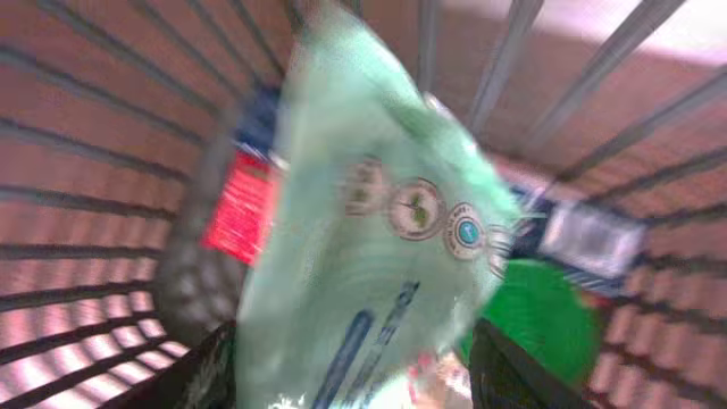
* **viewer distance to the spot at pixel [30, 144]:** 20.2 cm
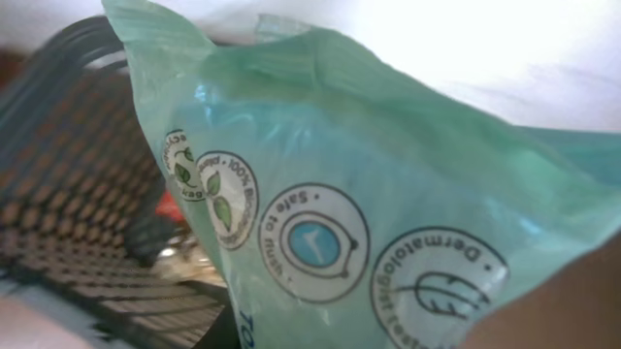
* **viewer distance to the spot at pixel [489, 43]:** 36.6 cm
